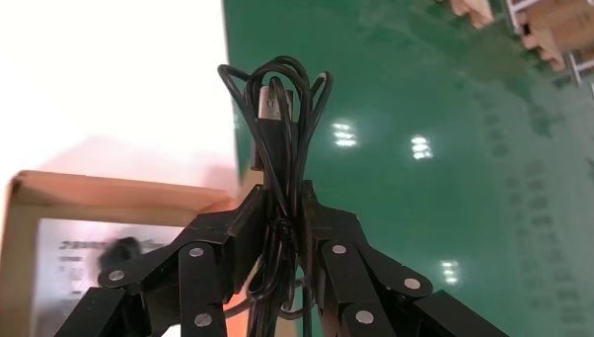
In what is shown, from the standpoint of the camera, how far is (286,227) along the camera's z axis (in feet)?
0.485

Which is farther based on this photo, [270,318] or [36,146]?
[36,146]

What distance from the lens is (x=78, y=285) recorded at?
1.085 ft

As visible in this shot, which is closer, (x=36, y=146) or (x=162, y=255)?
(x=162, y=255)

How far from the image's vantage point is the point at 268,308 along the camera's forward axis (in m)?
0.147

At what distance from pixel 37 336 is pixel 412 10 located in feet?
8.816

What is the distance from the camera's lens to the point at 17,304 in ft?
0.971

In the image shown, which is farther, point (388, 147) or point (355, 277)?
point (388, 147)

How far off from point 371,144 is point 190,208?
1554 mm

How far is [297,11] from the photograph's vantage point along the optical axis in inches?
72.64

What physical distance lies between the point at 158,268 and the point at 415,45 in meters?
2.583

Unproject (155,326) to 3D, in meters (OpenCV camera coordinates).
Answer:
(-0.036, 0.040, 0.104)

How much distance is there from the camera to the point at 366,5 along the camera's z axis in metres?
2.266

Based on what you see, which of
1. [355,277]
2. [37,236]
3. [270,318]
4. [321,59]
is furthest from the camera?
[321,59]

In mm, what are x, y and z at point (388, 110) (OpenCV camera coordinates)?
(421, -270, 2090)

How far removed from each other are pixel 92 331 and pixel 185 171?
1.236 ft

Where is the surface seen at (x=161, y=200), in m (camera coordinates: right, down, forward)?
(-0.126, 0.029, 0.387)

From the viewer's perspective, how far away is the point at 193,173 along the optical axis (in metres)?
0.456

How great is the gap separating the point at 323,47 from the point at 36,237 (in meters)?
1.702

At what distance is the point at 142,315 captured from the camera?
99 mm

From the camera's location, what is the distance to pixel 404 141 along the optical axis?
2.090 metres

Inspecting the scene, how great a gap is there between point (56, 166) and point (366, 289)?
13.31 inches

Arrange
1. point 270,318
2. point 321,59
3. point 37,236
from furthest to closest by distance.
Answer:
1. point 321,59
2. point 37,236
3. point 270,318
